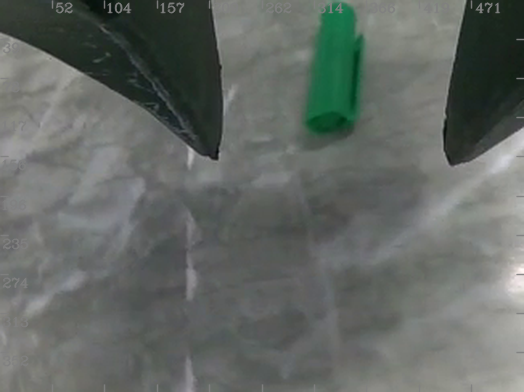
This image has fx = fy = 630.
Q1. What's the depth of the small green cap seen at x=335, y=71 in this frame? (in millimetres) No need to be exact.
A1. 178 mm

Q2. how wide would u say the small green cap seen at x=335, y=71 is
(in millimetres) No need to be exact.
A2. 15 mm

